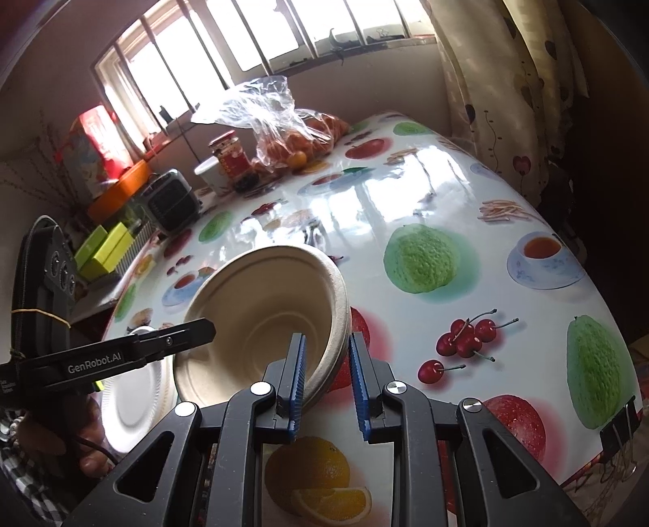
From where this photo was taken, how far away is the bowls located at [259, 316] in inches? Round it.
8 in.
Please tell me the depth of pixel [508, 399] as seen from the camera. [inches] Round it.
5 in.
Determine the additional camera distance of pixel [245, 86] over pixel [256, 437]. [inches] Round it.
14 in.
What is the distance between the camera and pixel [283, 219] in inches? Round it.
14 in.
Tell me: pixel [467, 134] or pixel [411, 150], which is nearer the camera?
Pixel [411, 150].
